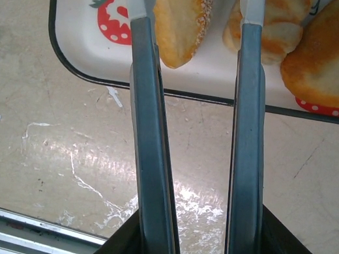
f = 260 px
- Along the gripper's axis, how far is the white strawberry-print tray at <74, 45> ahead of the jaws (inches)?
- 6.3 inches
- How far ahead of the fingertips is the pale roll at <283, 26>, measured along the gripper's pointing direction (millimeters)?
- 140 millimeters
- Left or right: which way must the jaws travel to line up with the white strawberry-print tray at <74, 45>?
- Left
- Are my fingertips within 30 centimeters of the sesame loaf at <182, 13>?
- Yes
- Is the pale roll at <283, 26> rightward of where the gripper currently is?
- Yes
